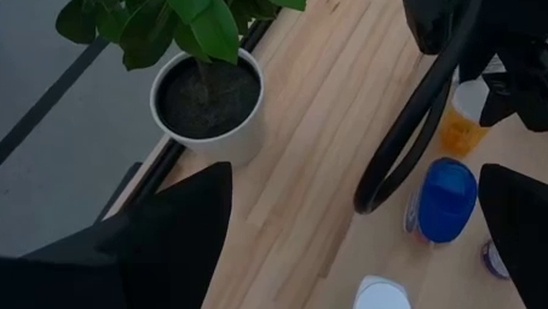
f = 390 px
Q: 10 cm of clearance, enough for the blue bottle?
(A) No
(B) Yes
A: (B) Yes
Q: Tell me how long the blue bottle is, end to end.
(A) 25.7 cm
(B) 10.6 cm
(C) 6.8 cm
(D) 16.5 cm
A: (C) 6.8 cm
